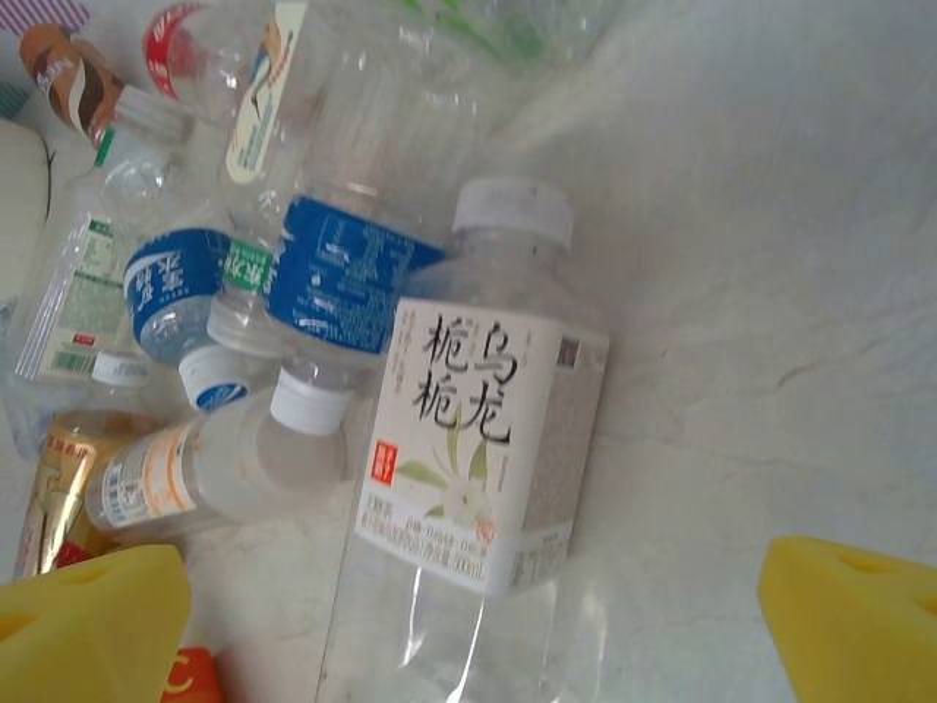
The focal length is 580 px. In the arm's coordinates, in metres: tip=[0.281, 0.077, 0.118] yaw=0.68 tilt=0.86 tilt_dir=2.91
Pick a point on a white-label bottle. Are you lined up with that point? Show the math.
White-label bottle: pixel (491, 426)
Spot straight below the gripper: (673, 514)
Error right in the picture ≈ -0.035 m
Error up in the picture ≈ 0.027 m
Picture right, in the arm's axes = (cos(yaw), sin(yaw)) = (cos(0.68), sin(0.68)) = (0.778, 0.629)
Picture up, in the arm's axes = (-sin(yaw), cos(yaw)) = (-0.629, 0.778)
Move = error right × picture right + error up × picture up = -0.035 × (0.778, 0.629) + 0.027 × (-0.629, 0.778) = (-0.044, -0.001) m
Goal = tip + move = (0.281, 0.077) + (-0.044, -0.001) = (0.237, 0.076) m
Distance to move = √((-0.044)² + (-0.001)²) = 0.044 m
Lined up (within 0.02 m)? 0.044 ≥ 0.02, so no
